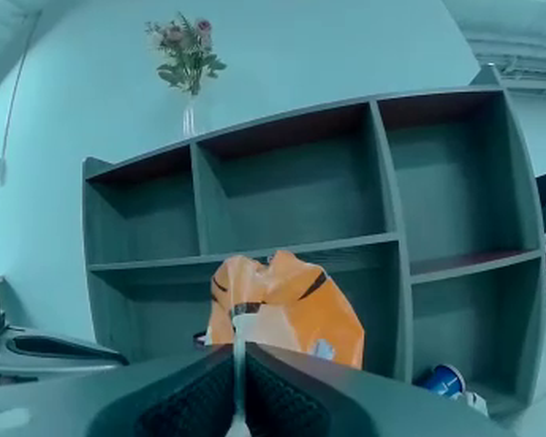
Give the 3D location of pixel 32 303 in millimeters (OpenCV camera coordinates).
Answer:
(-990, 345, 670)

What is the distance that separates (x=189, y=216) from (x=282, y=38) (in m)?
0.501

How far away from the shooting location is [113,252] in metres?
0.519

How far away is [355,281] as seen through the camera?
1.496 feet

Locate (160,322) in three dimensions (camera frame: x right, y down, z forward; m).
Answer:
(-0.284, 0.266, 0.537)

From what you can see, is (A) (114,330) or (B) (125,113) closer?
(A) (114,330)

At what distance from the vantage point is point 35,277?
66.9cm

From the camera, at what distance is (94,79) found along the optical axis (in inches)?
26.51

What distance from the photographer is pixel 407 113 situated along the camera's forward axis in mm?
397

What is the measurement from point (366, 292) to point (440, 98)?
14.77 inches

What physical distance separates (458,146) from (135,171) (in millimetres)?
702

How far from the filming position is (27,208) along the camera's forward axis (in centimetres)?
71.1

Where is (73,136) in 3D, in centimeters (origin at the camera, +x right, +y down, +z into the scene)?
(-70.5, -30.6, 66.8)

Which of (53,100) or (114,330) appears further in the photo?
(53,100)

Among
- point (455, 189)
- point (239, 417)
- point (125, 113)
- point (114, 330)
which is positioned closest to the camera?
point (239, 417)

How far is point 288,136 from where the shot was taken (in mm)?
454

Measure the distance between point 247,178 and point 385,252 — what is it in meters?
0.317

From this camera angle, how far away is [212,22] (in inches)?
22.81

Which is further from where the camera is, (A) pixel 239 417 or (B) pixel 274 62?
(B) pixel 274 62

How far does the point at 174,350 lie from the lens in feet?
1.714

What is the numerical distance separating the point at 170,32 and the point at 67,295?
2.775 ft

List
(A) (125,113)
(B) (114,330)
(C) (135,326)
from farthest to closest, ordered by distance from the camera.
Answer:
(A) (125,113), (C) (135,326), (B) (114,330)

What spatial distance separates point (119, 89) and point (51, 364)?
2.712 feet
